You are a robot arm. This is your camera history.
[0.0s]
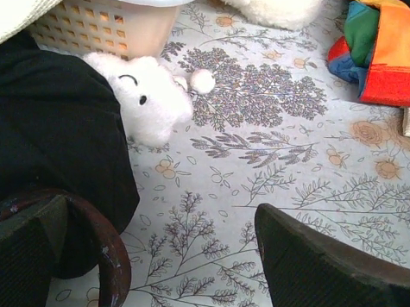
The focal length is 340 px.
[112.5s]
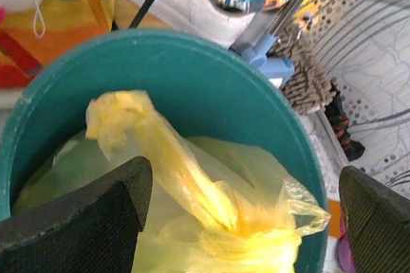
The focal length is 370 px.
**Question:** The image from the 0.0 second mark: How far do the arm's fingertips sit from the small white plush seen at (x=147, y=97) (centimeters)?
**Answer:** roughly 13.1 cm

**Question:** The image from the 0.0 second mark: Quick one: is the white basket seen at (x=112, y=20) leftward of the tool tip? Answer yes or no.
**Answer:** yes

